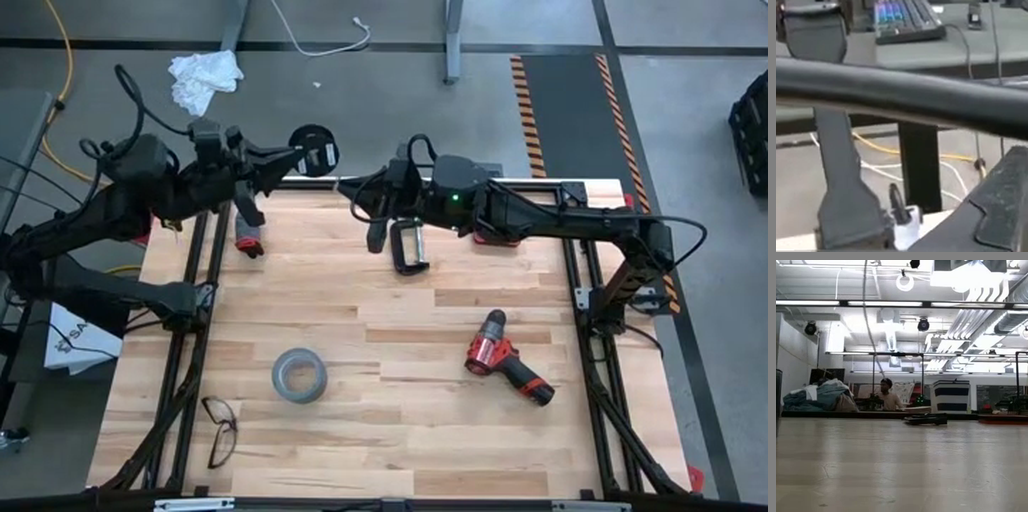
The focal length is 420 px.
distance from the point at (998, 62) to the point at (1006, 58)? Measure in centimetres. 1.9
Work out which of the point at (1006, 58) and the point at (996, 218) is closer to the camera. point at (996, 218)
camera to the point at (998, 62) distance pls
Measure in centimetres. 83.1
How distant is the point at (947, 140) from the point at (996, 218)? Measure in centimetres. 256.1
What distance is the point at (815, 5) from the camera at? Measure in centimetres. 53.0
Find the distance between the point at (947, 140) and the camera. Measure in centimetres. 261.2
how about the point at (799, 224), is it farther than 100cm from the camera Yes
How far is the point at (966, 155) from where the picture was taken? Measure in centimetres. 242.4
